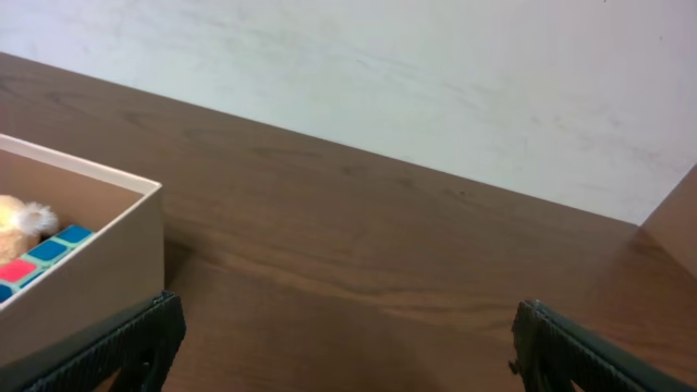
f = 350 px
The remaining forward travel before the fingers are even with the soft toy is 12.9 centimeters.
For alignment with the soft toy, the direction of travel is left.
